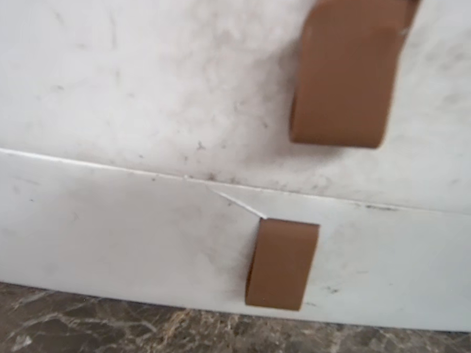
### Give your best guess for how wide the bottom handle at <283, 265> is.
Around 0.8in

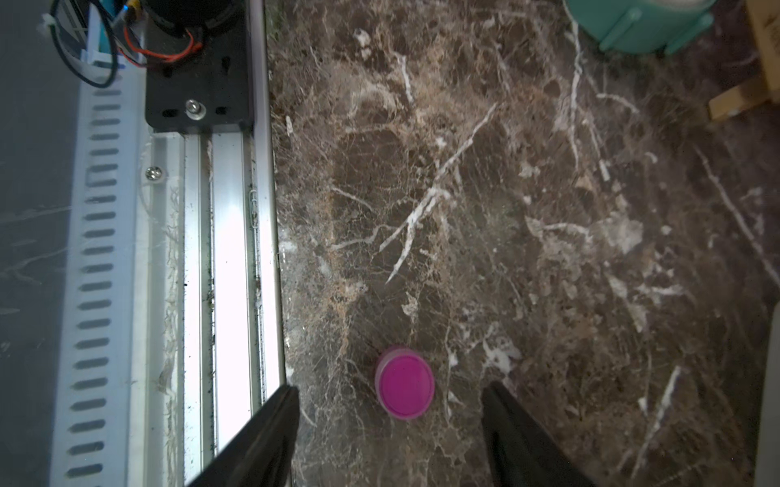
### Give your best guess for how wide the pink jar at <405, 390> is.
Around 1.4in

